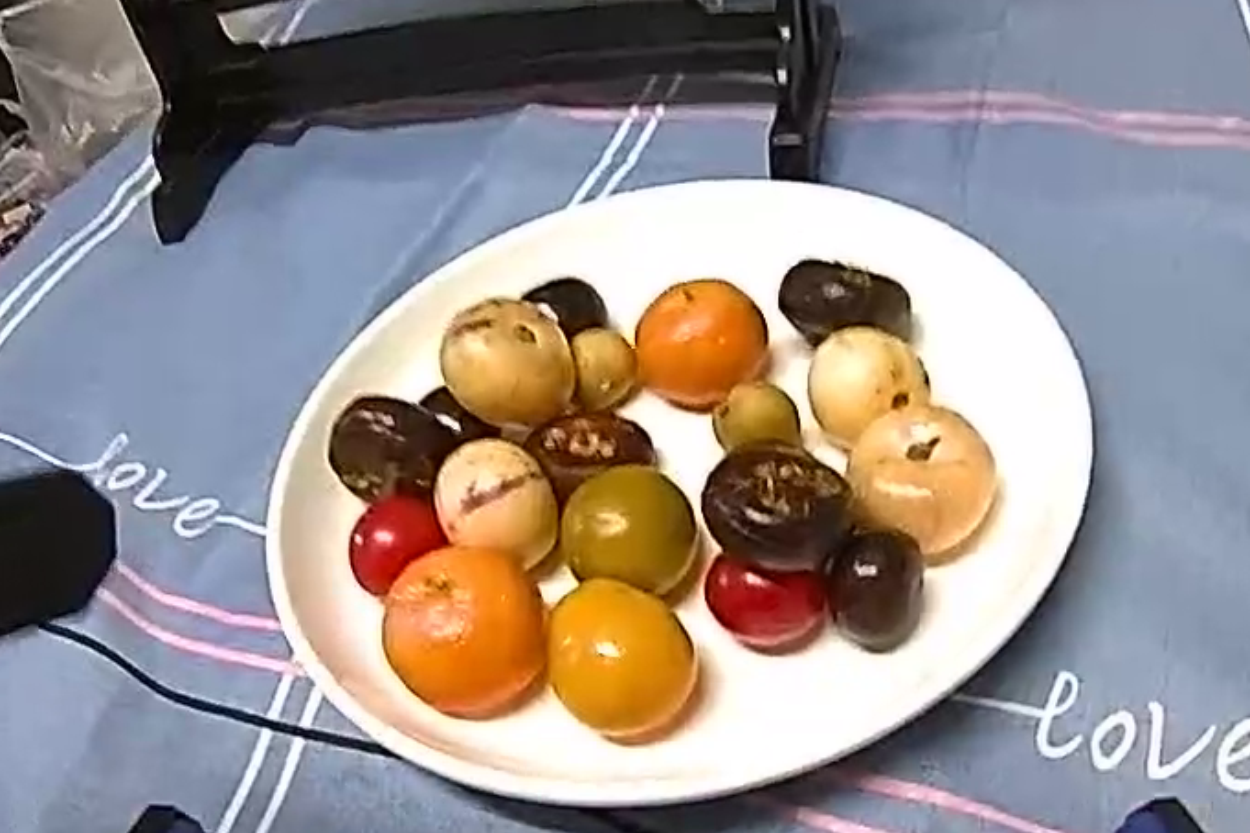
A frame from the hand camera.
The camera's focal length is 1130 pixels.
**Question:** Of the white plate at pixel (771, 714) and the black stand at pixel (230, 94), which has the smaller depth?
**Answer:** the white plate

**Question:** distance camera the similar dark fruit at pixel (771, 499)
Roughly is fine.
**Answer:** 0.29 m

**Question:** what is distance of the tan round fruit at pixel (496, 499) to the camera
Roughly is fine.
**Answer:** 0.32 m

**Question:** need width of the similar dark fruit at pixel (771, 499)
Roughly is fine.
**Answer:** 0.04 m

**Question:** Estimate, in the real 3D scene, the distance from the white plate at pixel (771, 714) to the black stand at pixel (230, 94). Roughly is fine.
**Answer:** 0.49 m

